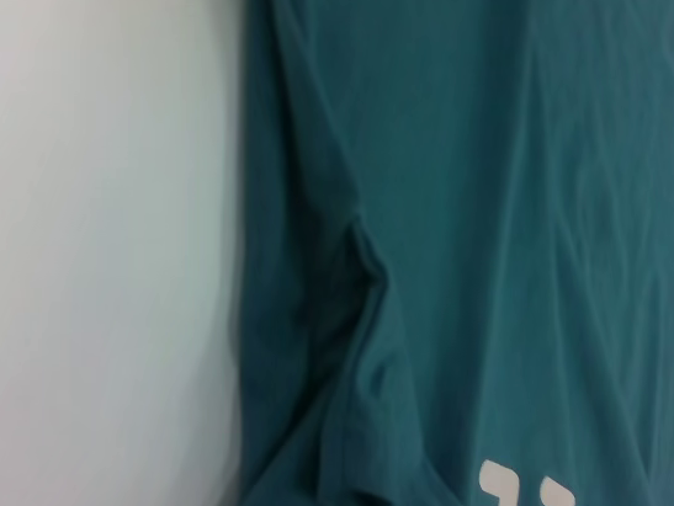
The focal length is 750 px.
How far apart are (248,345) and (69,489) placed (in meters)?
0.06

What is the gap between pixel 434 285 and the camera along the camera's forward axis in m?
0.27

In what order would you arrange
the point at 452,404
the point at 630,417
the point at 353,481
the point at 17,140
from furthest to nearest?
the point at 630,417 → the point at 452,404 → the point at 353,481 → the point at 17,140

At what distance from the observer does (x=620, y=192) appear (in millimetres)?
428

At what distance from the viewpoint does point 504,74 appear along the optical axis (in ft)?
1.06

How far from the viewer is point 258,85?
220 mm

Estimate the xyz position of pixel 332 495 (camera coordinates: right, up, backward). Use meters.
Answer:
(-0.001, -0.067, -0.205)

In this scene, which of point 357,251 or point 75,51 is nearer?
point 75,51

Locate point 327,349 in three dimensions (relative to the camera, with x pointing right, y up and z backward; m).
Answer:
(-0.003, -0.028, -0.217)

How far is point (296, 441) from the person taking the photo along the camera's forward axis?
0.20m

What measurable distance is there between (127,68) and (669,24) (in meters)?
0.44

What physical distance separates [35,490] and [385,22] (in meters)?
0.19

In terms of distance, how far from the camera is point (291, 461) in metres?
0.20

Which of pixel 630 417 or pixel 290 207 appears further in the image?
pixel 630 417

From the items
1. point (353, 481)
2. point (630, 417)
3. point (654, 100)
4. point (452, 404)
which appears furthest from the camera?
point (654, 100)

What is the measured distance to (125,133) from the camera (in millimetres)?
190

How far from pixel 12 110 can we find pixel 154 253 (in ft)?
0.15

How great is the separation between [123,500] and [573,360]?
0.769 feet

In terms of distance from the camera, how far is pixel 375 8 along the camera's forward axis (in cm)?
27.0

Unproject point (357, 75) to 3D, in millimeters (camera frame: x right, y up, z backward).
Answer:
(7, 60, -257)

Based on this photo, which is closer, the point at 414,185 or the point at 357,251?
the point at 357,251

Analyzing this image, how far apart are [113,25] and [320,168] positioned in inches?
2.62

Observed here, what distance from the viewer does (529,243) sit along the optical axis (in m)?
0.32
